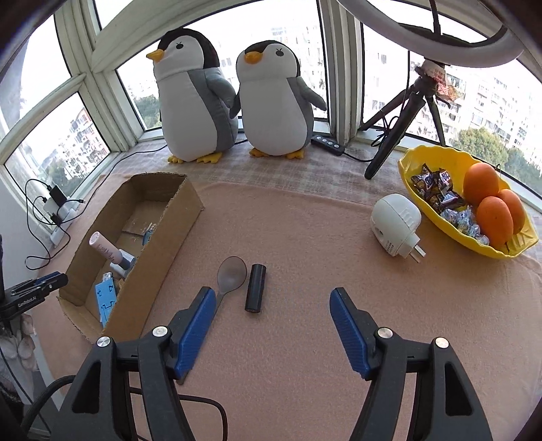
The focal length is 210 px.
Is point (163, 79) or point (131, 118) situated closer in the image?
point (163, 79)

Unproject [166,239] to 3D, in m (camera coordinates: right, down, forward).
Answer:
(-0.134, 0.004, 0.243)

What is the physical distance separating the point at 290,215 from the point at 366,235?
0.340 ft

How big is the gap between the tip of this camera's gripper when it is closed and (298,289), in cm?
9.6

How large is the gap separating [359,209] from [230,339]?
0.23 meters

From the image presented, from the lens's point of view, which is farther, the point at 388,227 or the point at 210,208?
the point at 210,208

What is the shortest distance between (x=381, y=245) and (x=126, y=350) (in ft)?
0.85

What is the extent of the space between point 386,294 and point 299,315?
9.7 cm

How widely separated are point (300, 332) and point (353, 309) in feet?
0.40

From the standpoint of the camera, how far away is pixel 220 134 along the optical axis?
0.36 meters

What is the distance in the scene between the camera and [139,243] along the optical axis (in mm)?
293

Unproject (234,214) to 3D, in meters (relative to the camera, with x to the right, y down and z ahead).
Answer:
(-0.054, -0.031, 0.297)

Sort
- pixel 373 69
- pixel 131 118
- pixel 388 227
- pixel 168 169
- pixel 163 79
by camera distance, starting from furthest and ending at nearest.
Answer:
1. pixel 131 118
2. pixel 168 169
3. pixel 163 79
4. pixel 373 69
5. pixel 388 227

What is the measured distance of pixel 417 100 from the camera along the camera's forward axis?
0.19 m

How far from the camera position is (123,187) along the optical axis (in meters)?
0.31

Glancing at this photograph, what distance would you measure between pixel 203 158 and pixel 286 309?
13.46 inches

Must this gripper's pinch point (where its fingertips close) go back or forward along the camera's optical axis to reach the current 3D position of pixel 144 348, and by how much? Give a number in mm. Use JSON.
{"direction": "back", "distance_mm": 69}

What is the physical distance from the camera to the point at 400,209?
192mm

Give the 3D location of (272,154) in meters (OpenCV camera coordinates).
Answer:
(0.000, -0.146, 0.358)

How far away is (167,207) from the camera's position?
0.771ft

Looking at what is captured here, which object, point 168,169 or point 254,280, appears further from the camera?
point 168,169

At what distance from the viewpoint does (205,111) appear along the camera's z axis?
0.32 m

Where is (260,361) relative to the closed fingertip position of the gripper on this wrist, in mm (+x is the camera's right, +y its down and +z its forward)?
(-13, 88, 51)

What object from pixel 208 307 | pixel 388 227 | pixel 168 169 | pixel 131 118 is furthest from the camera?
pixel 131 118

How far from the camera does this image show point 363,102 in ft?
1.02

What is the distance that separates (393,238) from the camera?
0.634 feet

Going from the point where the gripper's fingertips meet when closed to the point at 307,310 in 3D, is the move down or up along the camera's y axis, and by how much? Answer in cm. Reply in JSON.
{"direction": "down", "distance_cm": 4.0}
